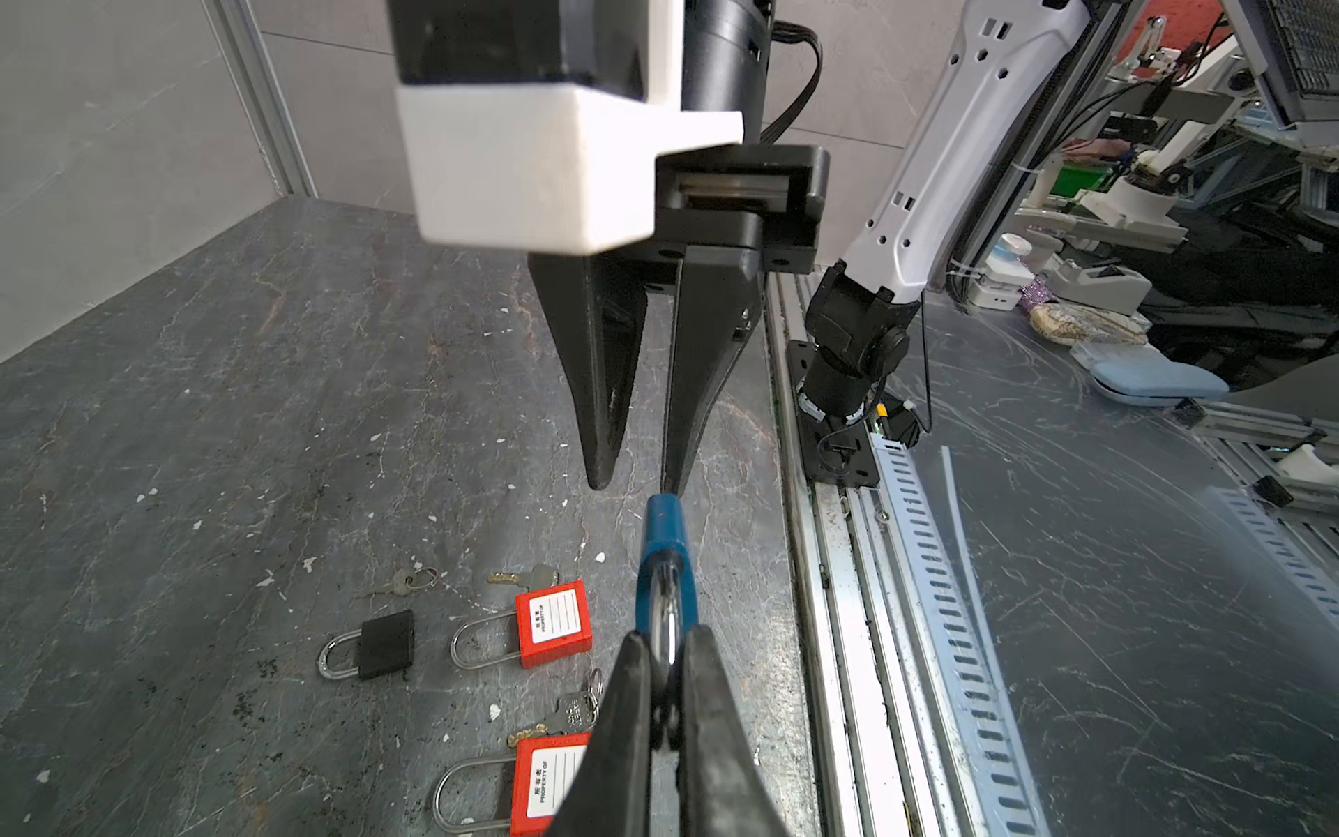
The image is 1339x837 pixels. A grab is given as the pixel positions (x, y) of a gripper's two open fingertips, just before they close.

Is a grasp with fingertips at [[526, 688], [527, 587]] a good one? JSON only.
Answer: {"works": true}

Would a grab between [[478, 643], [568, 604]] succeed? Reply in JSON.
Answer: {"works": false, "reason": "finger_hits_object"}

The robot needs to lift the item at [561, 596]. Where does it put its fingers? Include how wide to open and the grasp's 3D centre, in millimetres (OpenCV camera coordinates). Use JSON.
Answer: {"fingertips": [[503, 641], [603, 614]], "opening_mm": 66, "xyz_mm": [-76, 146, 317]}

